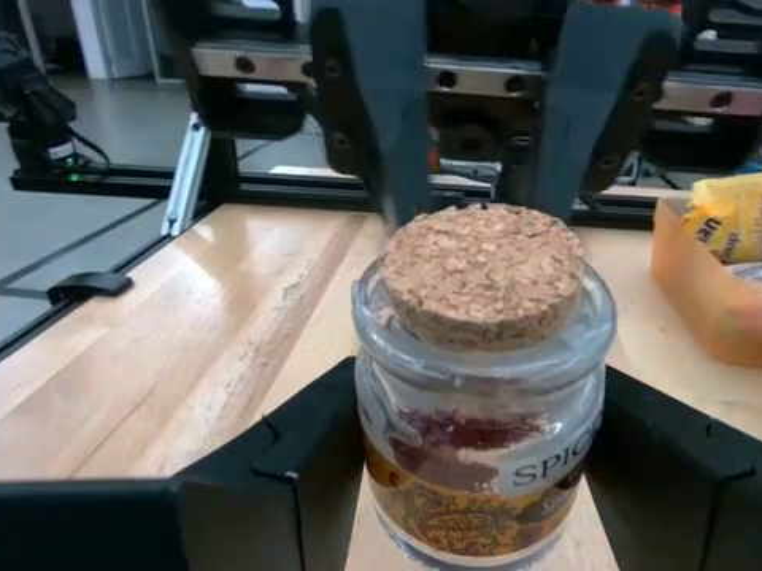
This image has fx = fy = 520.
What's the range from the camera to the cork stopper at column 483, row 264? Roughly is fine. About 7 cm.
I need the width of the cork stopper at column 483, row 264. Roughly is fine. Around 3 cm across.
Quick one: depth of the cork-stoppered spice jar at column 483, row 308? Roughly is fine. I'd say 7 cm.
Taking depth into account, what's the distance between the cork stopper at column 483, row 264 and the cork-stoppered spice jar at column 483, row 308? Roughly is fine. 1 cm or so.
